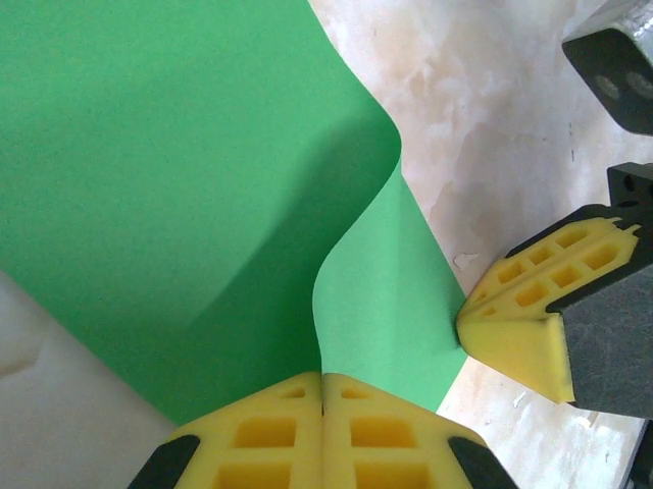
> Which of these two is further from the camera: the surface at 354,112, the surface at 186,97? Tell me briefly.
the surface at 354,112
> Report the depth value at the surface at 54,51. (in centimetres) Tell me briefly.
The camera is 7.5 centimeters from the surface at 54,51.
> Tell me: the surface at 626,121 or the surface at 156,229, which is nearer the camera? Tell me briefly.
The surface at 156,229.
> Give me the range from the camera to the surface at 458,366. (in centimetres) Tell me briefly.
Roughly 15.2 centimeters from the viewpoint.
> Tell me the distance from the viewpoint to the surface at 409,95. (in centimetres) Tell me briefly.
13.5 centimeters.
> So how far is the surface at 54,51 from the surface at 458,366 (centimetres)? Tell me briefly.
Just about 15.3 centimeters.
